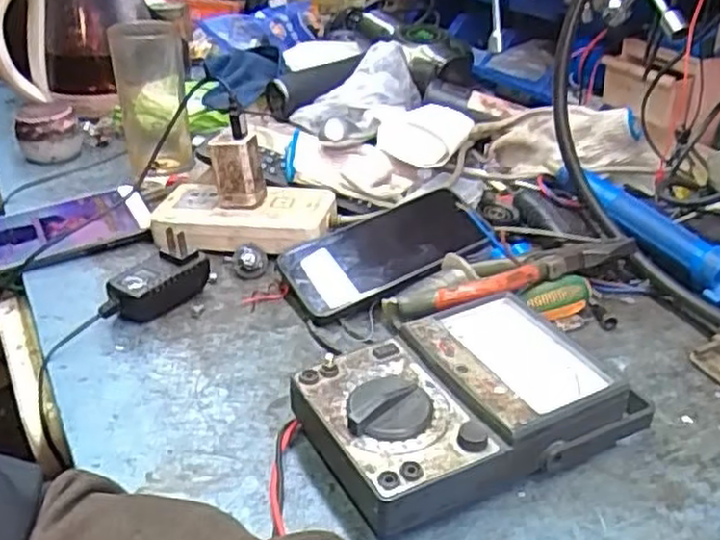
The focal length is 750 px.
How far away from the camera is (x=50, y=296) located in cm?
59.3

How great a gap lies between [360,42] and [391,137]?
1.165 feet

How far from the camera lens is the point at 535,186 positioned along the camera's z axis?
2.213 ft

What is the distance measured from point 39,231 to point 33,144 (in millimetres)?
181

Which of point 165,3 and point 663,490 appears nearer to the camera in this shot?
point 663,490

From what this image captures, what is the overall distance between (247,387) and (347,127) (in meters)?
0.30

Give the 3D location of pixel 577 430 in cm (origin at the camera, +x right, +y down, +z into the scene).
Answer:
(12.1, 8.9, 41.2)

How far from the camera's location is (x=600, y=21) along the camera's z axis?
735mm

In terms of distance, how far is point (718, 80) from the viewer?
726mm

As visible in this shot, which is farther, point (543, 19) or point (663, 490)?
point (543, 19)

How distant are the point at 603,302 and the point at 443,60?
379 mm

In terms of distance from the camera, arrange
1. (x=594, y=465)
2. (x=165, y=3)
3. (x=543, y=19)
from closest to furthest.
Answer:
(x=594, y=465)
(x=543, y=19)
(x=165, y=3)

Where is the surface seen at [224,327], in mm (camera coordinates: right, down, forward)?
(-99, 42, 551)

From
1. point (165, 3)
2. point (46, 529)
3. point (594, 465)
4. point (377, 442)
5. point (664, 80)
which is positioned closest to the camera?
point (46, 529)

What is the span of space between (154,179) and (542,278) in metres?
0.42

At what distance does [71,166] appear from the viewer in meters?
0.81

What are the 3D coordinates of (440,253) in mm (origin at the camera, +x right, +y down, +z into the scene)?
(63, -13, 578)

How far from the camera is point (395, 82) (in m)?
0.79

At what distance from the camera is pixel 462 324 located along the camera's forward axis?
480 mm

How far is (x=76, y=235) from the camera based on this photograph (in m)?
0.64

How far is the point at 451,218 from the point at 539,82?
42.2 cm

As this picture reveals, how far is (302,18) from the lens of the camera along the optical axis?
1.11 meters

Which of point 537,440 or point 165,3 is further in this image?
point 165,3
